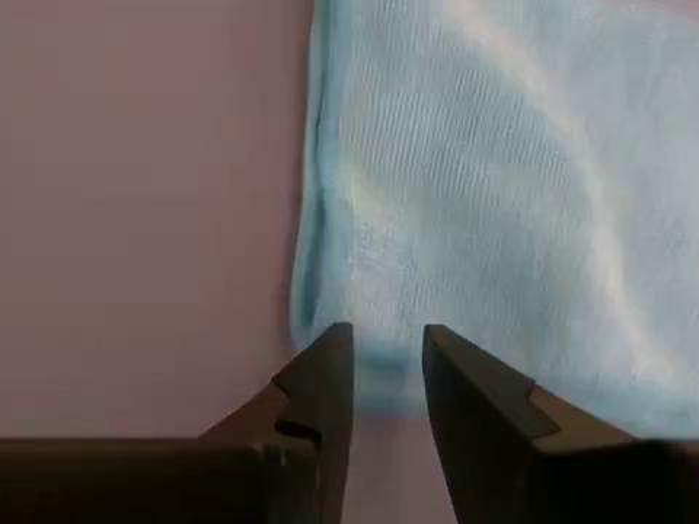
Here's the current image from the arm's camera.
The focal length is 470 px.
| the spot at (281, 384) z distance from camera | 7 cm |
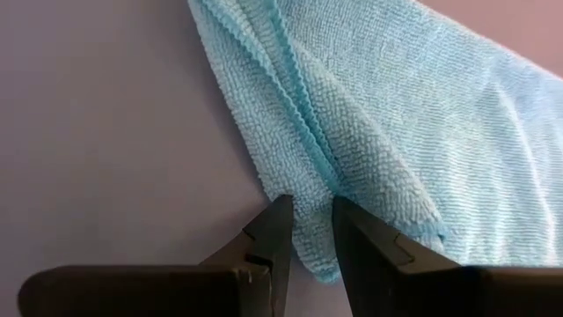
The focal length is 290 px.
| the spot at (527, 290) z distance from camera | 3 cm |
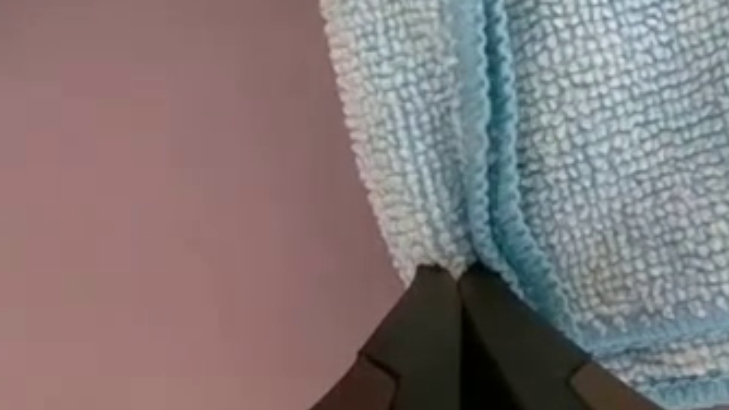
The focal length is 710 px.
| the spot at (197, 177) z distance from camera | 16 cm |
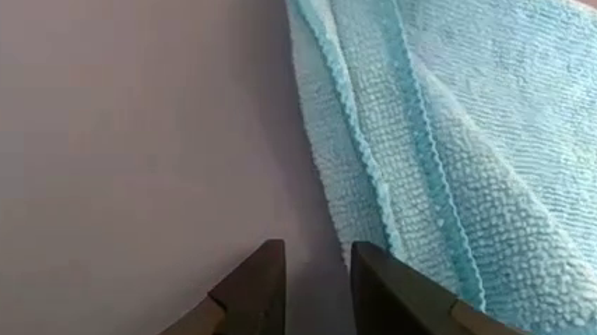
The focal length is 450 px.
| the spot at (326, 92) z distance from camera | 13 cm |
